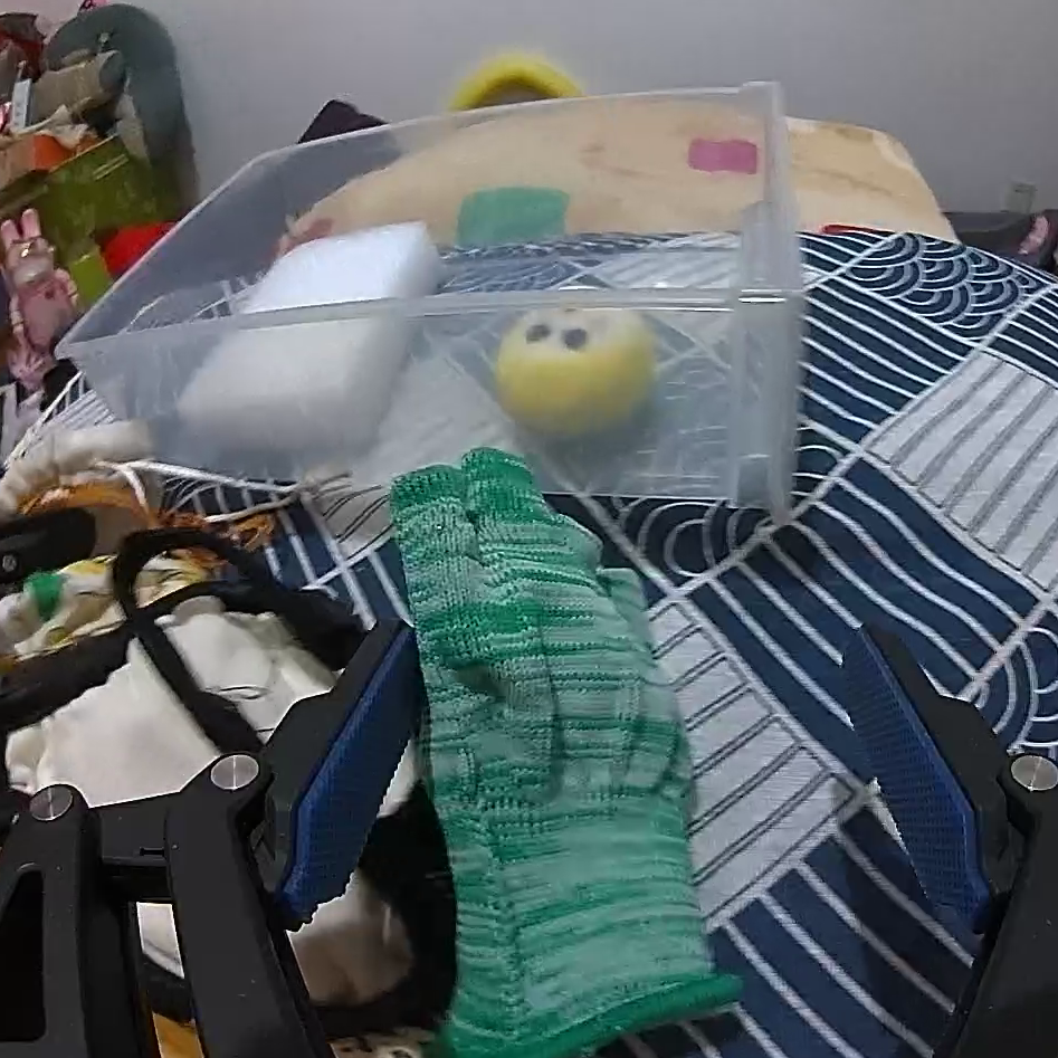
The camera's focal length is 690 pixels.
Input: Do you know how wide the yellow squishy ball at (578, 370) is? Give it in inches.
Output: The yellow squishy ball at (578, 370) measures 1.6 inches across.
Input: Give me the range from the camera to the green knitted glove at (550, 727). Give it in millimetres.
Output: The range from the camera to the green knitted glove at (550, 727) is 110 millimetres.
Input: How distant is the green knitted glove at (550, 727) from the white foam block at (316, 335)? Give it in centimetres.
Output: A string stretched from the white foam block at (316, 335) to the green knitted glove at (550, 727) would measure 11.9 centimetres.
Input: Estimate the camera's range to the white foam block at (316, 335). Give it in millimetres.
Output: The white foam block at (316, 335) lies at roughly 167 millimetres from the camera.
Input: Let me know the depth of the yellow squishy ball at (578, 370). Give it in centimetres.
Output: The depth of the yellow squishy ball at (578, 370) is 16.5 centimetres.
